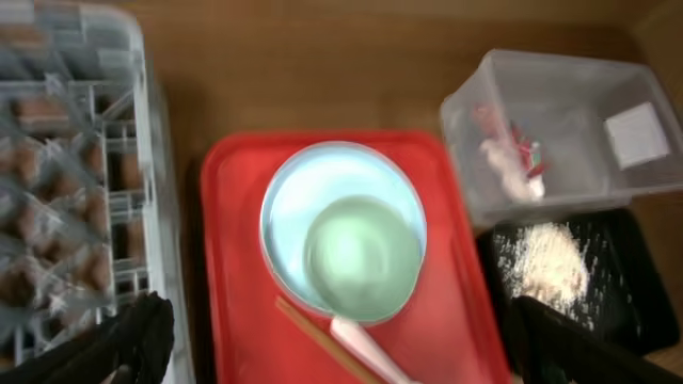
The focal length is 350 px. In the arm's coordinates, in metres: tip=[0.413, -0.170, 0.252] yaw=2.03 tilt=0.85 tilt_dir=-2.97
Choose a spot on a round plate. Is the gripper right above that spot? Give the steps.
Round plate: pixel (335, 171)
Spot straight below the gripper: (256, 316)
Gap right in the image ~ 0.073 m
Gap up in the image ~ 0.156 m
Image right, in the arm's axes = (cos(yaw), sin(yaw)) = (cos(2.03), sin(2.03)) = (-0.443, 0.896)
Image up, in the arm's axes = (-sin(yaw), cos(yaw)) = (-0.896, -0.443)
Move = gap right * image right + gap up * image up = 0.073 * (-0.443, 0.896) + 0.156 * (-0.896, -0.443) = (-0.172, -0.004) m
New position = tip + move = (0.413, -0.170) + (-0.172, -0.004) = (0.241, -0.174) m
Distance to move = sqrt((-0.172)**2 + (-0.004)**2) = 0.172 m
Lined up (within 0.02 m)? 0.172 >= 0.02, so no
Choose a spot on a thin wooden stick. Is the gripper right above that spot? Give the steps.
Thin wooden stick: pixel (318, 335)
Spot straight below the gripper: (256, 316)
Gap right in the image ~ 0.062 m
Gap up in the image ~ -0.017 m
Image right, in the arm's axes = (cos(yaw), sin(yaw)) = (cos(2.03), sin(2.03)) = (-0.443, 0.896)
Image up, in the arm's axes = (-sin(yaw), cos(yaw)) = (-0.896, -0.443)
Move = gap right * image right + gap up * image up = 0.062 * (-0.443, 0.896) + (-0.017) * (-0.896, -0.443) = (-0.012, 0.063) m
New position = tip + move = (0.413, -0.170) + (-0.012, 0.063) = (0.401, -0.107) m
Distance to move = sqrt((-0.012)**2 + 0.063**2) = 0.064 m
Lined up (within 0.02 m)? 0.064 >= 0.02, so no
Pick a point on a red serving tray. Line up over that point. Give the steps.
Red serving tray: pixel (440, 340)
Spot straight below the gripper: (256, 316)
Gap right in the image ~ 0.200 m
Gap up in the image ~ -0.023 m
Image right, in the arm's axes = (cos(yaw), sin(yaw)) = (cos(2.03), sin(2.03)) = (-0.443, 0.896)
Image up, in the arm's axes = (-sin(yaw), cos(yaw)) = (-0.896, -0.443)
Move = gap right * image right + gap up * image up = 0.200 * (-0.443, 0.896) + (-0.023) * (-0.896, -0.443) = (-0.068, 0.189) m
New position = tip + move = (0.413, -0.170) + (-0.068, 0.189) = (0.345, 0.019) m
Distance to move = sqrt((-0.068)**2 + 0.189**2) = 0.201 m
Lined up to begin with (within 0.02 m)? 0.201 >= 0.02, so no
